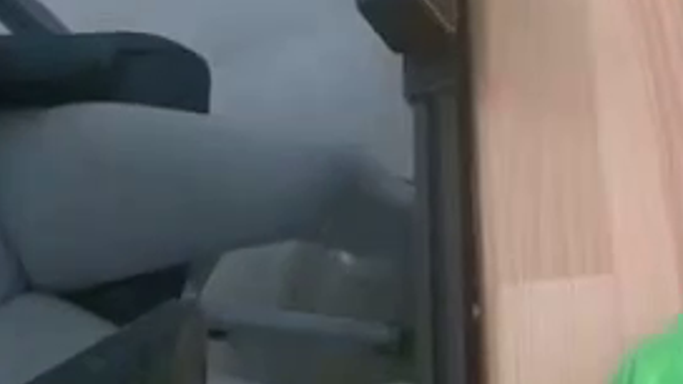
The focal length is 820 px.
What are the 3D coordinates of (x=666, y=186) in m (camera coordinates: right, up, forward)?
(0.121, 0.002, 0.293)

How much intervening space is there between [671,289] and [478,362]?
0.251ft

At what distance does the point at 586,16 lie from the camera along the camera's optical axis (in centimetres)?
33.2

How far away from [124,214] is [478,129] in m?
0.469

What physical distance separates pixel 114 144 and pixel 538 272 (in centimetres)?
51.1

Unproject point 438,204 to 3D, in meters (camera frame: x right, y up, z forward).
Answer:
(0.041, -0.005, 0.335)

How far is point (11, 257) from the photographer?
728 millimetres

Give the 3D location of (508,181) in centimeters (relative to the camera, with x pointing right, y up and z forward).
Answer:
(6.8, 0.4, 32.4)

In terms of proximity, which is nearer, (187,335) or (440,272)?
(187,335)

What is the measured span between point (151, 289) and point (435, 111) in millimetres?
546

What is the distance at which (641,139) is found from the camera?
304 mm

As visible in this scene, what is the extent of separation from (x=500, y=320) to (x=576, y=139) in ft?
0.253

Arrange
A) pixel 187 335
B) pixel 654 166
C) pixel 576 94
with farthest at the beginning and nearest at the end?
pixel 576 94, pixel 654 166, pixel 187 335

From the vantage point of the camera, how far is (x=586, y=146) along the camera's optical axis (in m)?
0.313

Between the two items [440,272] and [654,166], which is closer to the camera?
[654,166]

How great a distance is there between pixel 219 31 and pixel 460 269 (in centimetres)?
134.7

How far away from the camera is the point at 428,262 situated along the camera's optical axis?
0.326 metres

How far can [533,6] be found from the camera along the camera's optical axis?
345 millimetres

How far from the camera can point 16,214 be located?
28.28 inches

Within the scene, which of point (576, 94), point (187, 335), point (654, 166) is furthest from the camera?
point (576, 94)

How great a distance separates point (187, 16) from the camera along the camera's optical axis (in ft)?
5.403

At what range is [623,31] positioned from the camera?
0.321 metres
